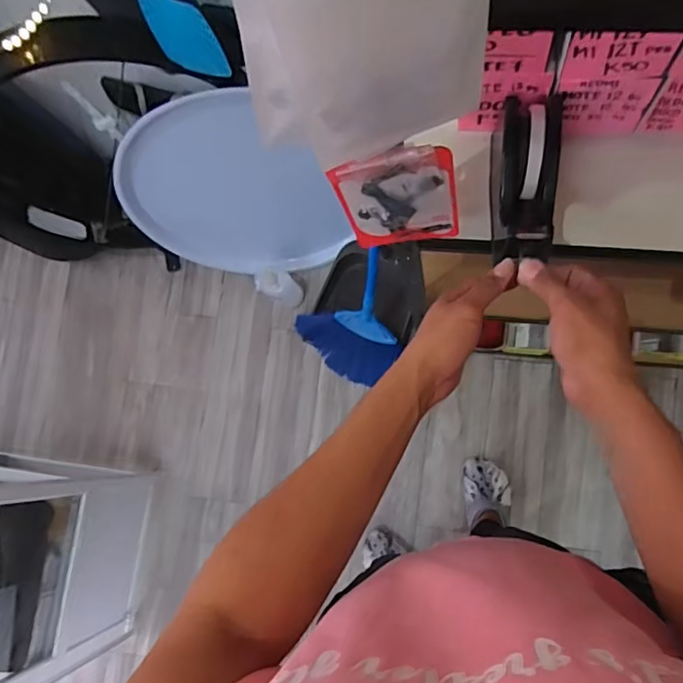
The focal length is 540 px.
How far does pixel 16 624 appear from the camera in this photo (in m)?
1.070

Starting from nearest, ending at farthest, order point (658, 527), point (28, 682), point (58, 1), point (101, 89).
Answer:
point (658, 527), point (58, 1), point (28, 682), point (101, 89)

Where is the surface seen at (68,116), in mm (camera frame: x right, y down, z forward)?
(-573, -471, 1262)

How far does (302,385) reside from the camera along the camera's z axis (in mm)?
1470

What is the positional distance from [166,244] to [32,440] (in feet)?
2.363

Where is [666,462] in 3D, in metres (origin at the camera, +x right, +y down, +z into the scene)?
(0.230, 0.085, 0.356)

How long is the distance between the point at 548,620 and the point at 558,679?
5.5cm

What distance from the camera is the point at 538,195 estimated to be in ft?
1.752

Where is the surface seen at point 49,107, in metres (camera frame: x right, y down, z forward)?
(-0.596, -0.477, 1.234)

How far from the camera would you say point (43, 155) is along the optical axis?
4.270ft

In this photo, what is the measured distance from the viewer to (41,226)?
1321mm

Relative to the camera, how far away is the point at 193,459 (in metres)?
1.478

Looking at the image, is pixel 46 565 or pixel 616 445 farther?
pixel 46 565

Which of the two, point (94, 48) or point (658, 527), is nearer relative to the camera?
point (658, 527)

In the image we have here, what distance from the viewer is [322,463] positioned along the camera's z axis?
41.5cm

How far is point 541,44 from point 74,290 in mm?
1485

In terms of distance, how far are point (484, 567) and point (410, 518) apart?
106.7cm

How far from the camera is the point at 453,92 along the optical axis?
1.057 ft

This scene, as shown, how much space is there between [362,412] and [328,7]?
10.96 inches

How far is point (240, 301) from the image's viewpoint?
153.2 centimetres

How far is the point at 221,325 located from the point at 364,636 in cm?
132.5

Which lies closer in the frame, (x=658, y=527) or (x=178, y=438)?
(x=658, y=527)

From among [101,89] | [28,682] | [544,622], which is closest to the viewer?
[544,622]
